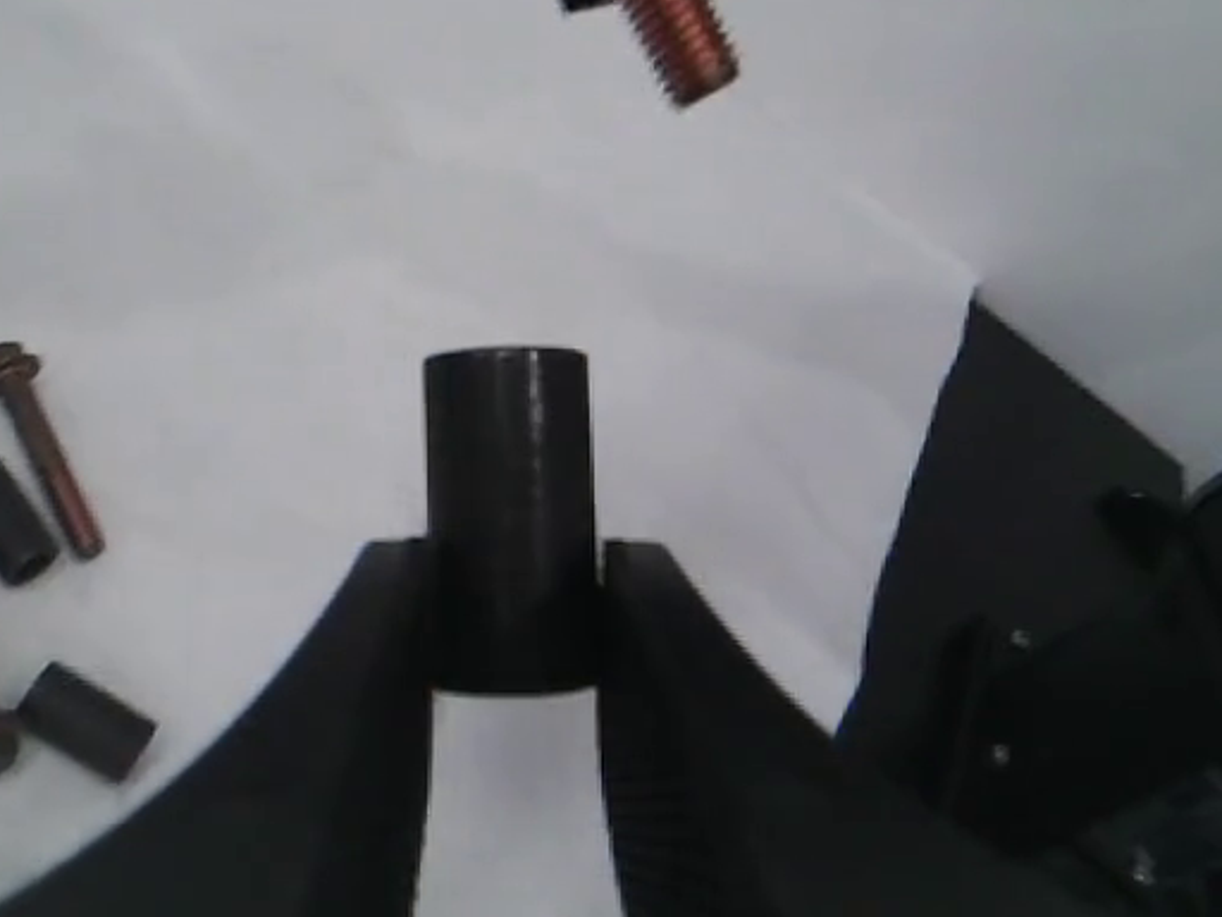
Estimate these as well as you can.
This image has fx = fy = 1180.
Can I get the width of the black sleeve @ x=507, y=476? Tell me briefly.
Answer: Around 1.7 centimeters across.
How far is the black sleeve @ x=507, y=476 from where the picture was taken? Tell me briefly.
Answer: It's 11.9 centimeters away.
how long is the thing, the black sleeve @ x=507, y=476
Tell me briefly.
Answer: It measures roughly 3.4 centimeters.
